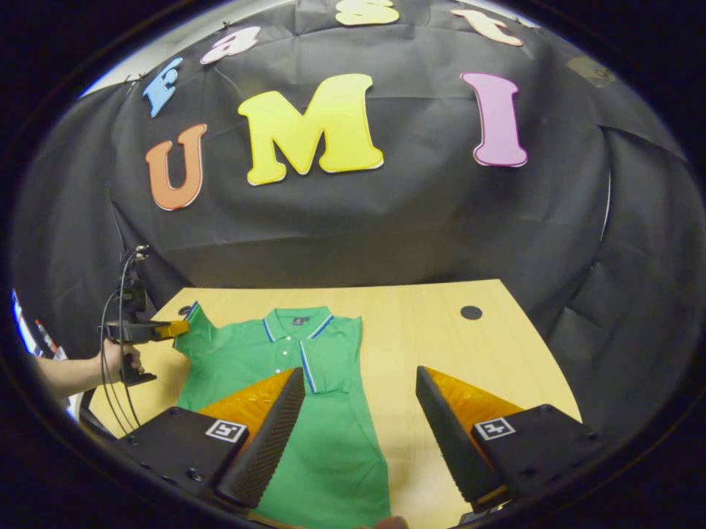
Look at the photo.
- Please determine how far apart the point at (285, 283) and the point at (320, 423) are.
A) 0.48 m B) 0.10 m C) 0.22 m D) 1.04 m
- A) 0.48 m
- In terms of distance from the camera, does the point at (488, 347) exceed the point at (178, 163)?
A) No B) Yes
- A) No
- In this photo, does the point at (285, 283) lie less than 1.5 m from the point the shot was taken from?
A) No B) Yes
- B) Yes
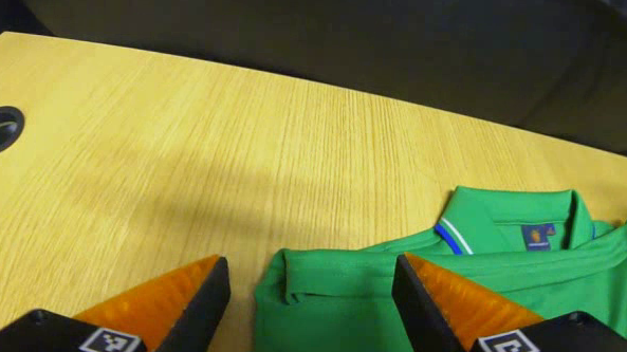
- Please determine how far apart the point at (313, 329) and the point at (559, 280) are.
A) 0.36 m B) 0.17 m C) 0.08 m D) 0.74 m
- B) 0.17 m
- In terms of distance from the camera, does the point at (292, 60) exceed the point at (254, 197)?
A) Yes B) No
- A) Yes
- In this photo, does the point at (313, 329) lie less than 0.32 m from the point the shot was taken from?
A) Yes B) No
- A) Yes
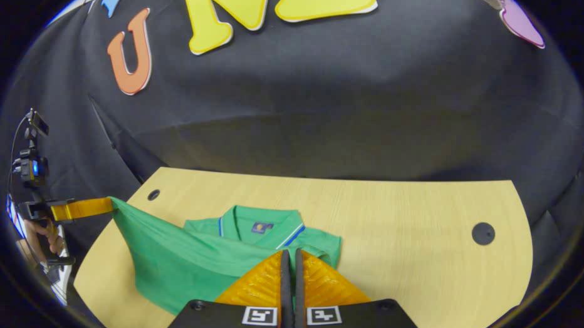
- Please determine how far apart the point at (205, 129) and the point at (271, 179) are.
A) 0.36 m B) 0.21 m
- B) 0.21 m
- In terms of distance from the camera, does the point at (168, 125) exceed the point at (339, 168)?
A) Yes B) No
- A) Yes
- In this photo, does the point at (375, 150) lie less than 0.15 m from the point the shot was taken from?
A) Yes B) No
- B) No
